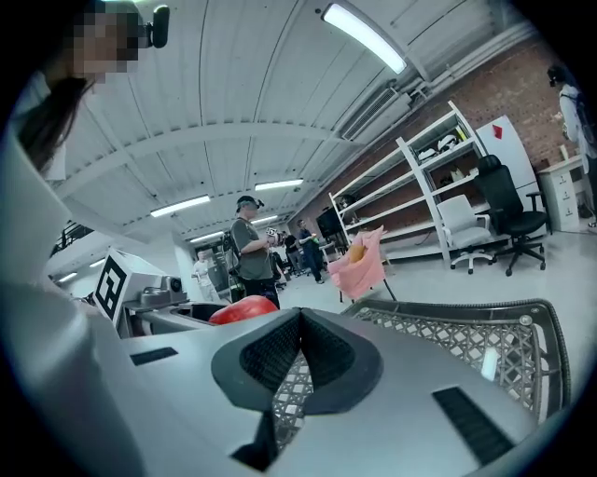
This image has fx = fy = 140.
<question>Could you estimate how far the spot at 361,167 is from the camera? No need to be exact.</question>
<answer>about 3.2 m</answer>
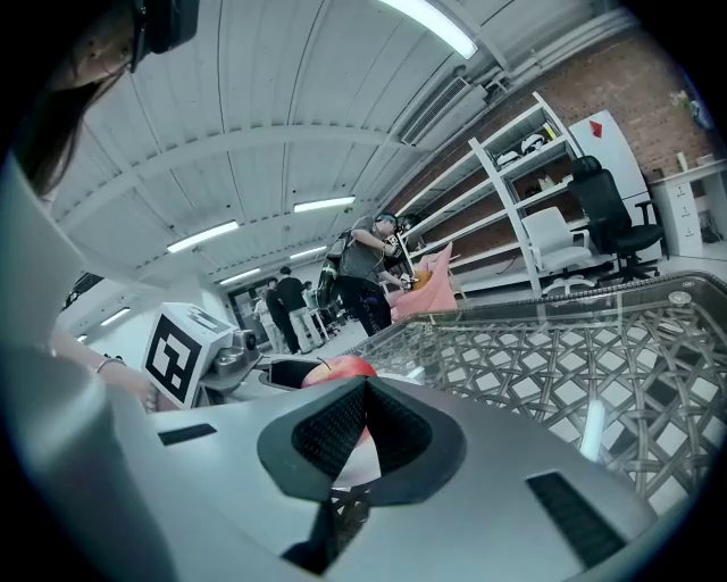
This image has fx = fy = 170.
<question>Could you estimate how far the spot at 511,337 is from the camera? No need to be exact.</question>
<answer>about 0.2 m</answer>
